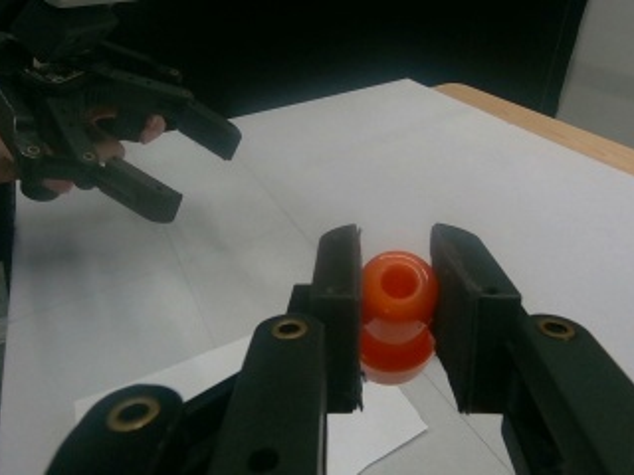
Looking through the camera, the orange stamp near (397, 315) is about 0.089 m away.
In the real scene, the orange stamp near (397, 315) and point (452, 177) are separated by 0.332 m, point to point.
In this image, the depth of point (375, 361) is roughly 0.093 m.
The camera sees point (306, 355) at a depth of 0.063 m.
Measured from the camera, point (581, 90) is 1.513 m away.
